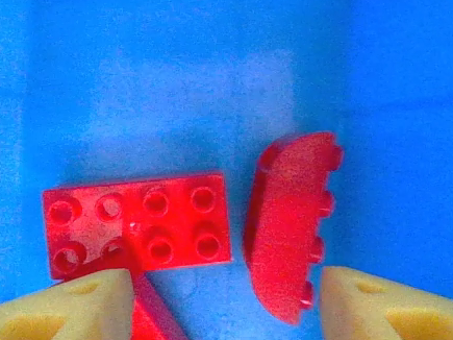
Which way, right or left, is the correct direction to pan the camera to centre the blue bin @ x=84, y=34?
left
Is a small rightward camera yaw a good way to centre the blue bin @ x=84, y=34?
no
